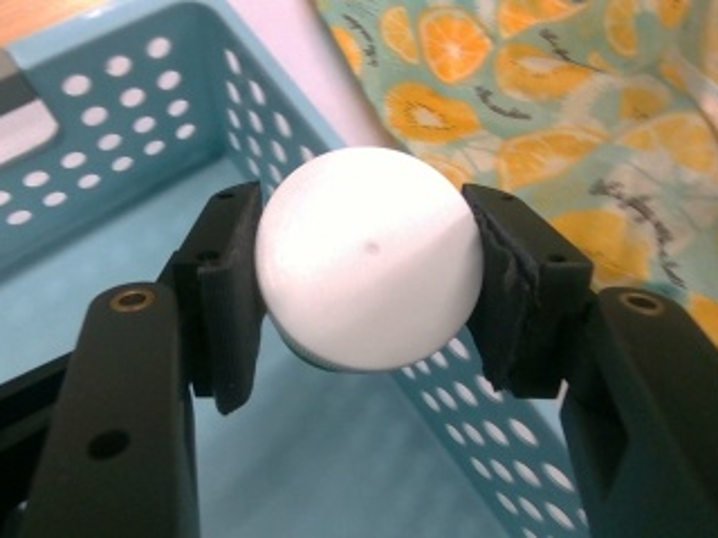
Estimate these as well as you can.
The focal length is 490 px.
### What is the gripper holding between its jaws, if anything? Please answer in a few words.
A round white object

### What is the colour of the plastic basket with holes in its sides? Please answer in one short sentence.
The plastic basket is blue.

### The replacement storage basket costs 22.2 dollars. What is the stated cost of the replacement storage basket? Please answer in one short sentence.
The replacement storage basket costs 22.2 dollars.

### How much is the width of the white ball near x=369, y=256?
3.9 centimeters

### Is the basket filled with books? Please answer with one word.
No

